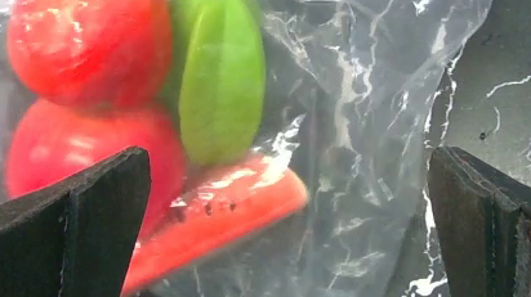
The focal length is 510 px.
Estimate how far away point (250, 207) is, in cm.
25.7
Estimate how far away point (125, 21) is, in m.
0.207
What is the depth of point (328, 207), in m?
0.303
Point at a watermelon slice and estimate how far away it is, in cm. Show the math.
Pixel: (242, 197)
Edges: (189, 193), (217, 248)
Size in pixels = sqrt((217 - 189)^2 + (248 - 193)^2) = 62 px
Real size ≈ 3.1 cm
Distance = focal length * real size / size in pixels = 510 * 3.1 / 62 = 25.5 cm
